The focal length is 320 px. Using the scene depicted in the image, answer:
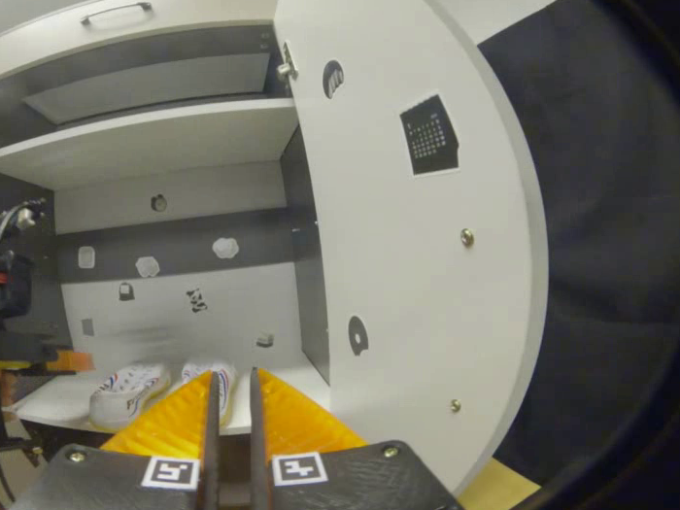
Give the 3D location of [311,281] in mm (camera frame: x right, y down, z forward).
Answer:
(-45, 47, 498)

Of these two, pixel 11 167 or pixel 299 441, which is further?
pixel 11 167

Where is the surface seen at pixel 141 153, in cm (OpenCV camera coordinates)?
(-30.0, -18.6, 39.0)

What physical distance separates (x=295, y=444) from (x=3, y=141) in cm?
57.5

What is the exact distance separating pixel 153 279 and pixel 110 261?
0.101 m

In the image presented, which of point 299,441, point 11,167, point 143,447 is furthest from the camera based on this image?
point 11,167

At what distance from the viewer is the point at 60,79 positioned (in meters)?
0.281

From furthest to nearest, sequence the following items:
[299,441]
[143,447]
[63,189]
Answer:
[63,189]
[299,441]
[143,447]

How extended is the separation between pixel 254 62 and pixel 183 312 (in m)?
0.562

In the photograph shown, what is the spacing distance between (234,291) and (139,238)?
22.5 cm

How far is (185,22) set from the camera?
301 mm

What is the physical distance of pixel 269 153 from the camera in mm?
539

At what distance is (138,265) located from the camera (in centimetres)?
50.4

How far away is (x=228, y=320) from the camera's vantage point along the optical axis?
56.6 cm

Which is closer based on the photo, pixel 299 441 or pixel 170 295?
pixel 299 441

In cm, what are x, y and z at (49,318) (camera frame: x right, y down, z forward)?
(-51.4, 14.7, 37.4)

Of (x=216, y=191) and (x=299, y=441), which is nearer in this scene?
(x=299, y=441)

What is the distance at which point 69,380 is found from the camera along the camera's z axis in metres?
0.354

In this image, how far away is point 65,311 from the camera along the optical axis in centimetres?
43.7

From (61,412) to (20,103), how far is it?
23.87 inches

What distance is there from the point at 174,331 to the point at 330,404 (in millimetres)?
366

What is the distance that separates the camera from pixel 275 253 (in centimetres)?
60.2

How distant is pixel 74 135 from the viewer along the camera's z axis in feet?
0.863
